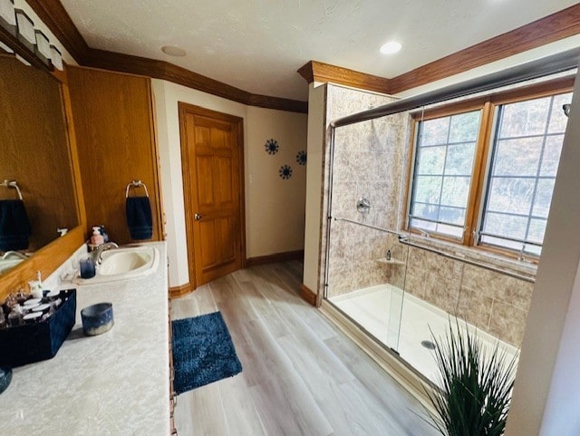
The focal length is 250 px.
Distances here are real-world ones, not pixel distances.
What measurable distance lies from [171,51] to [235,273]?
8.62 feet

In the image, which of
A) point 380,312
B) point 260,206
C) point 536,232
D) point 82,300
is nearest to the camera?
point 82,300

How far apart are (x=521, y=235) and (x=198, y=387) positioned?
108 inches

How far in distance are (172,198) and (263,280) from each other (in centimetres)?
153

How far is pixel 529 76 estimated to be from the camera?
1121 mm

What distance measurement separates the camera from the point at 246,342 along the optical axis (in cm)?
214

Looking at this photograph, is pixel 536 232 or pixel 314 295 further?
pixel 314 295

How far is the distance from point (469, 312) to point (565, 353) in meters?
1.98

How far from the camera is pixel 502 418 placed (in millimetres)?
871

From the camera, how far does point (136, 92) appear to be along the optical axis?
1963 millimetres

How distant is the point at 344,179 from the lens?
2.60 metres

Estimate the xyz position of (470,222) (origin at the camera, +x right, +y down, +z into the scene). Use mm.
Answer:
(1701, 43, 2355)

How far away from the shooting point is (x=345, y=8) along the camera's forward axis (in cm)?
157

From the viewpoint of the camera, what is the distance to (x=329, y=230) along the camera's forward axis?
8.57 ft

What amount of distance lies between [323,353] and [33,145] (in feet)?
7.52

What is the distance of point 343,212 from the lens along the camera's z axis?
266 cm

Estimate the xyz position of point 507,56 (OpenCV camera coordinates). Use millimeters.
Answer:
(1655, -1230, 1909)

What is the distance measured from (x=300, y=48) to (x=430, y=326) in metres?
2.78

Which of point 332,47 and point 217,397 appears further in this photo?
point 332,47

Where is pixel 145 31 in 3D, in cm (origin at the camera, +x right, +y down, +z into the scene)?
(-105, -136, 183)

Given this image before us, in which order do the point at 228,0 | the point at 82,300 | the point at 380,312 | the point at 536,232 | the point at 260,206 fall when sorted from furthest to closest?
1. the point at 260,206
2. the point at 380,312
3. the point at 536,232
4. the point at 228,0
5. the point at 82,300

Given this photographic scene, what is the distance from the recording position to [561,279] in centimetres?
63
